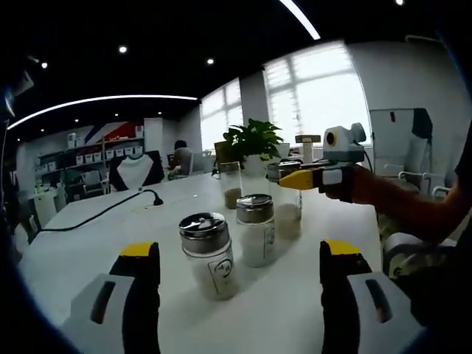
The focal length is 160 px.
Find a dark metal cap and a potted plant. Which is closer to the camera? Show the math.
Dark metal cap: pixel (254, 208), depth ~ 16.7 cm
Potted plant: pixel (251, 144), depth ~ 95.9 cm
Depths: 16.7 < 95.9
Closer to the camera: dark metal cap
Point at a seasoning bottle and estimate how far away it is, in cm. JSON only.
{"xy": [205, 239], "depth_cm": 11.2}
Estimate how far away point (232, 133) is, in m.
0.985
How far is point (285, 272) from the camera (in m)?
0.155
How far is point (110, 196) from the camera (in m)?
0.673
